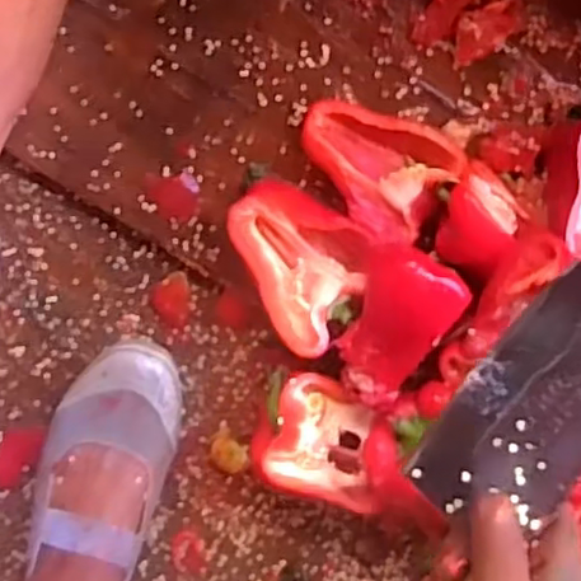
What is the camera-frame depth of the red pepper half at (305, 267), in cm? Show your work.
Edges: (248, 189), (327, 351)
True size across the line of sight ≈ 12.5 cm
Size in pixels = √((327 − 248)² + (351 − 189)²) = 180 px
Focal length ≈ 820 px
Distance = focal length × true size ÷ size in pixels = 820 × 12.5 ÷ 180 = 56.9 cm
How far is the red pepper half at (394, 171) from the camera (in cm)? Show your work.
Edges: (304, 114), (436, 207)
True size across the line of sight ≈ 11.2 cm
Size in pixels = √((436 − 304)² + (207 − 114)²) = 161 px
Distance = focal length × true size ÷ size in pixels = 820 × 11.2 ÷ 161 = 57.0 cm
